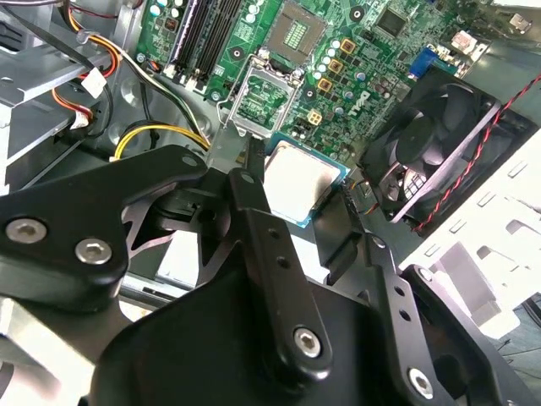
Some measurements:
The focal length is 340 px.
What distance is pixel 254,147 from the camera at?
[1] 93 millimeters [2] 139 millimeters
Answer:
[2] 139 millimeters
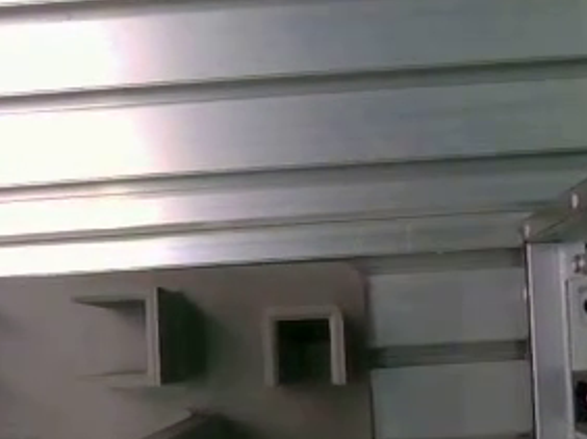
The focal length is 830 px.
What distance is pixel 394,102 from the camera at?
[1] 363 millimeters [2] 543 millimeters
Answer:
[1] 363 millimeters
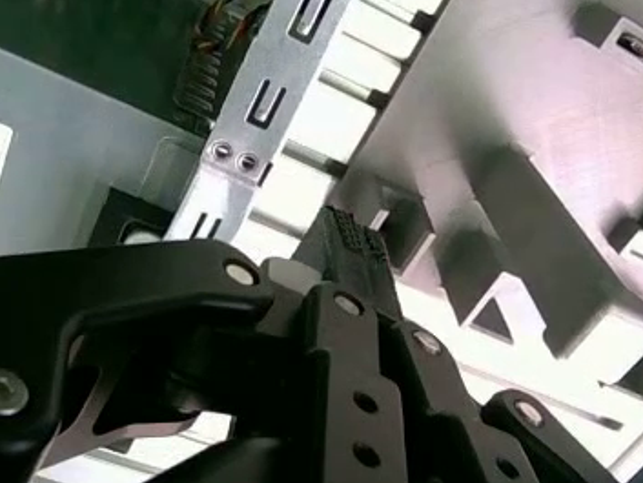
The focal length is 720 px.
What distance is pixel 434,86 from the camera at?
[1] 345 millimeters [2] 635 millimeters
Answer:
[1] 345 millimeters
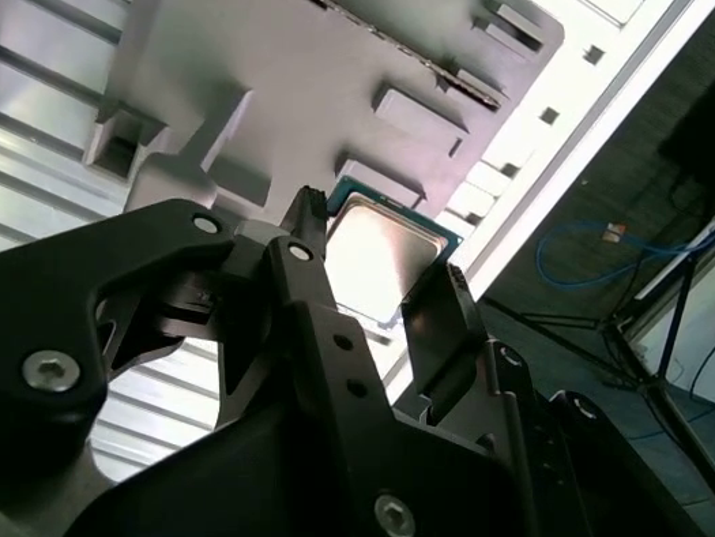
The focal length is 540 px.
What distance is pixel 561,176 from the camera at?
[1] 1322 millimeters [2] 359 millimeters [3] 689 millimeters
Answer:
[2] 359 millimeters
